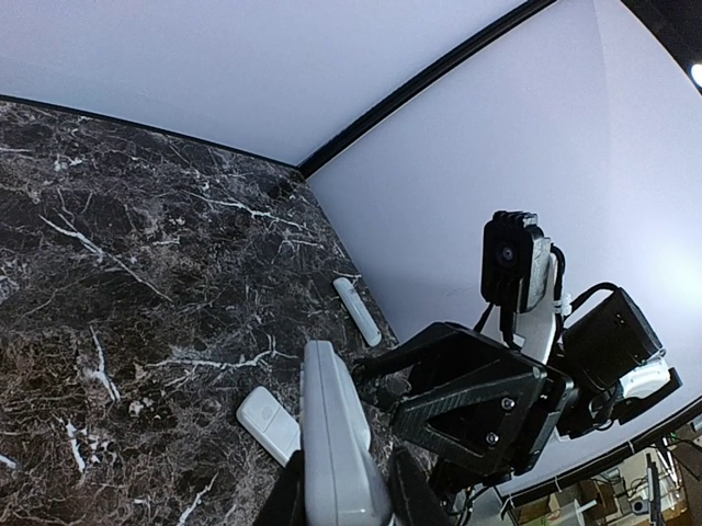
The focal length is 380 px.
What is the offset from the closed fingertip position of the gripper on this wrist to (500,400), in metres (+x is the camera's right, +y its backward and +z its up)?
(0.079, -0.080, -0.015)

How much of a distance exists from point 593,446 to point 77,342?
989 millimetres

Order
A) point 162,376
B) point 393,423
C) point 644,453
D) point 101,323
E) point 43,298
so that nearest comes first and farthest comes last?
1. point 393,423
2. point 43,298
3. point 101,323
4. point 162,376
5. point 644,453

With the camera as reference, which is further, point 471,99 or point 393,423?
point 471,99

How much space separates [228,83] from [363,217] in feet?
1.566

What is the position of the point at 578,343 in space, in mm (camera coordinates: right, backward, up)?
(170, -229, -57)

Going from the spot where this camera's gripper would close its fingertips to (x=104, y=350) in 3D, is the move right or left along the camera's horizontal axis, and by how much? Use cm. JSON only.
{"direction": "left", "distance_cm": 21.3}

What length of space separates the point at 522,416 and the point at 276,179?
682 mm

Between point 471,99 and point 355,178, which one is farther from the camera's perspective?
point 355,178

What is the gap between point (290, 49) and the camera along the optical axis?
55.0 centimetres

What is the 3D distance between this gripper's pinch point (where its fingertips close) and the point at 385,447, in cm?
51.2

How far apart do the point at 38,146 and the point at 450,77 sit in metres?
0.840

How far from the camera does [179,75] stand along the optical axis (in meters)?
0.470

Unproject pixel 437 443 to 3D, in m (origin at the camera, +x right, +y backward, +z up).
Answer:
(0.045, -0.161, -0.085)

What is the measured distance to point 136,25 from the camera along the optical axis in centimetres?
35.3

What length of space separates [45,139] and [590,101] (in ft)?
3.233

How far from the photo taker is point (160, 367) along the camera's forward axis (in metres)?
0.324

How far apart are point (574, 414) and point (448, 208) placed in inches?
24.65

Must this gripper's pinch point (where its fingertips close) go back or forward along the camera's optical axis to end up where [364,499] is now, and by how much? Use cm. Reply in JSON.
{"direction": "back", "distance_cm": 2.6}

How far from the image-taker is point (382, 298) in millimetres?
904

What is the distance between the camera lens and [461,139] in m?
0.805

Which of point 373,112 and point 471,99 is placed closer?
point 471,99

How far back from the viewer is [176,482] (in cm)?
26.6

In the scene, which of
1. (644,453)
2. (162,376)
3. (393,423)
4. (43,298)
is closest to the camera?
(393,423)

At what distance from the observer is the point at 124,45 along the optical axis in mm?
367

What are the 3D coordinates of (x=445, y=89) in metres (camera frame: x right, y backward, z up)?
(0.249, -0.812, 0.420)

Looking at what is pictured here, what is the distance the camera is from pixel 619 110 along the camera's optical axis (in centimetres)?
63.3
